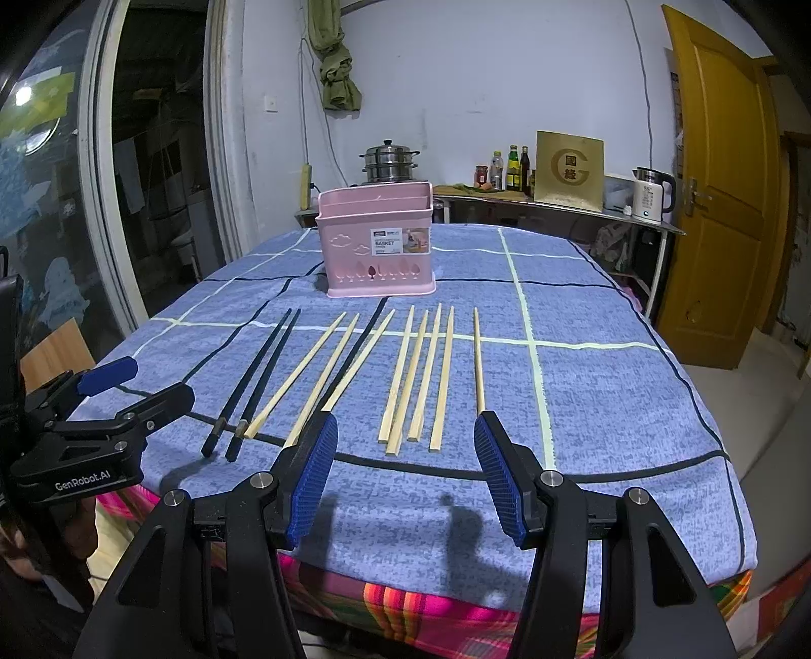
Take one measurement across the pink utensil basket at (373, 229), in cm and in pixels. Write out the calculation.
Physical size ≈ 13.7 cm
Opposite edges: (320, 241), (430, 237)
Size in the image = √((430 − 320)² + (241 − 237)²) = 110 px
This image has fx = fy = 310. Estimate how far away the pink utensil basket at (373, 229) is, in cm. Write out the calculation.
Distance = focal length × physical size ÷ size in the image = 310 × 13.7 ÷ 110 = 38.6 cm
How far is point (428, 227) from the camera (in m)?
0.359
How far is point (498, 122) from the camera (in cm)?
130.5
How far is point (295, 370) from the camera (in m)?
0.276
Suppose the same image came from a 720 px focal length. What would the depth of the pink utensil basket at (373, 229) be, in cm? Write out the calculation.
Distance = focal length × physical size ÷ size in the image = 720 × 13.7 ÷ 110 = 89.7 cm
